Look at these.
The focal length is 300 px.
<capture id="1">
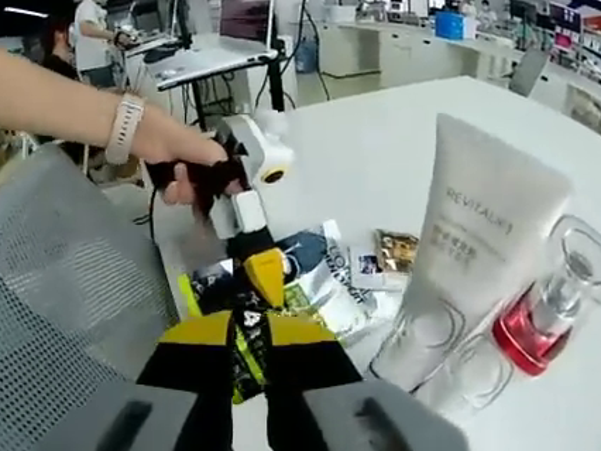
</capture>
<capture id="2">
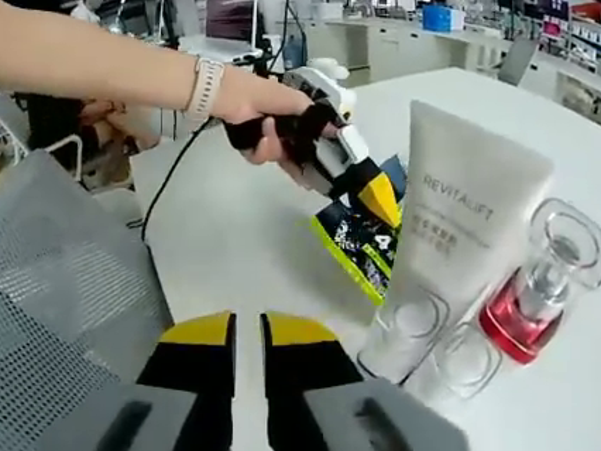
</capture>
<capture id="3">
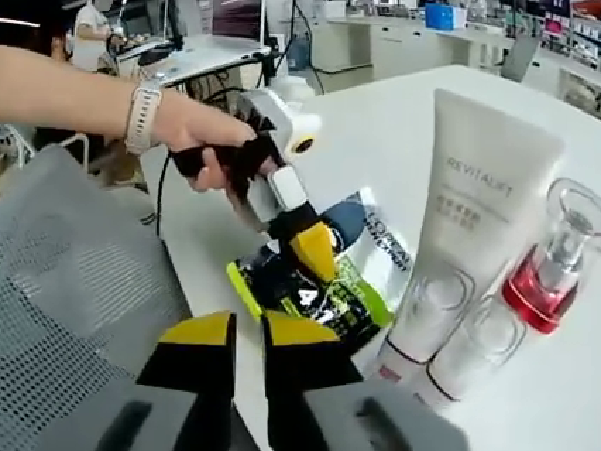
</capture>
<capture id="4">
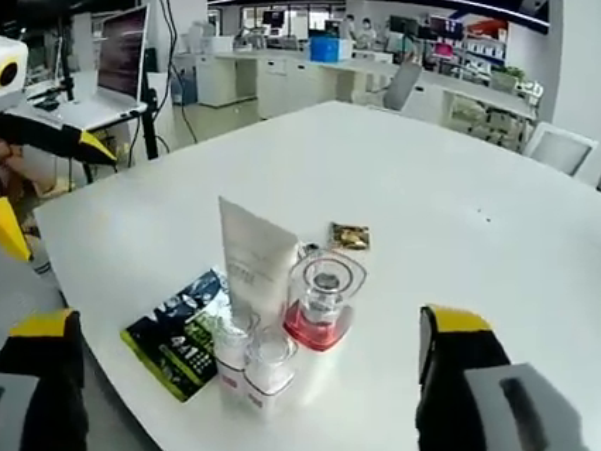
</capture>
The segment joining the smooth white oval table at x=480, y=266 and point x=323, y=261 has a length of 36 centimeters.
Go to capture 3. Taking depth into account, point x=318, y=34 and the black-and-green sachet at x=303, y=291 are 351 centimeters apart.
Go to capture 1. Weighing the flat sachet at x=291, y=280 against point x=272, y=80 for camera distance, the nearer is the flat sachet at x=291, y=280.
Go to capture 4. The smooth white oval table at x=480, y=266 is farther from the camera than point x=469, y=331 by 32 centimeters.
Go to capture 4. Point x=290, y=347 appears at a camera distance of 17 centimeters.
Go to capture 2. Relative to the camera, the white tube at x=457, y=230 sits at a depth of 10 centimeters.
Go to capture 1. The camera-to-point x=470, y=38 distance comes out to 214 centimeters.
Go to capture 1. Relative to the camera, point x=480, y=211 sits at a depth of 10 centimeters.
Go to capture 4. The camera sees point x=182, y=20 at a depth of 311 centimeters.
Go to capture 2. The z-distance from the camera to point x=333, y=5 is 281 centimeters.
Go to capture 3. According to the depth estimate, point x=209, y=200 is 37 centimeters from the camera.
